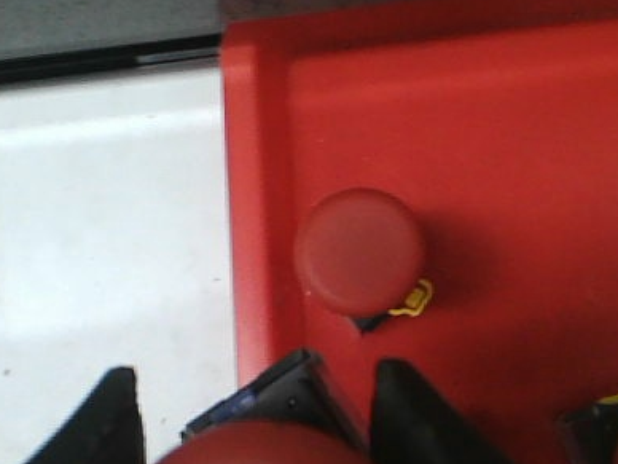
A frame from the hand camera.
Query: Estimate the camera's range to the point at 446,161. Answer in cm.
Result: Roughly 30.9 centimeters
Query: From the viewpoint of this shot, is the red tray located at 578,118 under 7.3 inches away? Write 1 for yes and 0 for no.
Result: 0
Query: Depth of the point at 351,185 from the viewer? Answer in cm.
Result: Roughly 30.9 centimeters
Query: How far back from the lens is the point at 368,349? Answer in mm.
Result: Roughly 295 millimeters
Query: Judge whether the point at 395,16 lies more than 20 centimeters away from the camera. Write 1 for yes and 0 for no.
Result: 1
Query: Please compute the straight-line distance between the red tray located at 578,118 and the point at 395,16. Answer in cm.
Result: Roughly 8.2 centimeters
